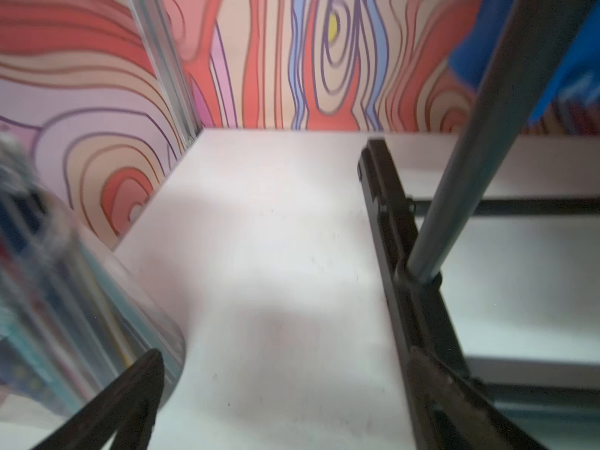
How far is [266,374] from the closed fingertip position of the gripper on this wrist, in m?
0.117

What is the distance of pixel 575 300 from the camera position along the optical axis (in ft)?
0.750

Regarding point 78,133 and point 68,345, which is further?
point 78,133

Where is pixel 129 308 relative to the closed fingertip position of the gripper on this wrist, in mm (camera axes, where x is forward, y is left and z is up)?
(54, 99, 1)

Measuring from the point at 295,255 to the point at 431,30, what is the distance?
0.347 m

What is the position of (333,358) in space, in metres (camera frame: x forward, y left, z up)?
(0.202, -0.026, -0.098)

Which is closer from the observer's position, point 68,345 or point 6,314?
point 6,314

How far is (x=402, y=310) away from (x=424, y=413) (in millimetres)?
116

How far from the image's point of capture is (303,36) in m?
0.371

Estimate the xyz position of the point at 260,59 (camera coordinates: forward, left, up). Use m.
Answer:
(0.396, 0.063, 0.248)

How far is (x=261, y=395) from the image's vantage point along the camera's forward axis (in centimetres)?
18.6

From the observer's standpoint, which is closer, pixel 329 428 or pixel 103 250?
pixel 103 250

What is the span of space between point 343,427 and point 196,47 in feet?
1.631

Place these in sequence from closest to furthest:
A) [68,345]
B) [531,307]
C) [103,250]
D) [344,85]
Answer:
[68,345], [103,250], [531,307], [344,85]

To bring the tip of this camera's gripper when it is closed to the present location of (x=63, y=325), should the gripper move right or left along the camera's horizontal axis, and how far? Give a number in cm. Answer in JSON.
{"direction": "left", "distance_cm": 9.9}

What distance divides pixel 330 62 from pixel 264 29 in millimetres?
109

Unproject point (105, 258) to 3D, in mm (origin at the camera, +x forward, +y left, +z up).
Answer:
(138, 112, -18)

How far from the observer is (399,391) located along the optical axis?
18.7cm

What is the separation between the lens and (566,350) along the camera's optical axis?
0.204 meters

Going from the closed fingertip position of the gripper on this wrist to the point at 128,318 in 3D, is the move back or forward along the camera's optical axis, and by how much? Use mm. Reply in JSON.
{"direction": "forward", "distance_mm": 51}

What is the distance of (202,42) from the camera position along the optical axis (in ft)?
1.276

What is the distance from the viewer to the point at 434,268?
0.185 meters

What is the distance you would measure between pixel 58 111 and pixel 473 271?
45.8 centimetres

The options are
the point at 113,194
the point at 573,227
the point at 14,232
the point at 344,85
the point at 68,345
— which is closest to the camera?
the point at 14,232

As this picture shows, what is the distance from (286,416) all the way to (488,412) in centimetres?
15.0

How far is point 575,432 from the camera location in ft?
0.547

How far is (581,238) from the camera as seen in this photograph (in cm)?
26.8
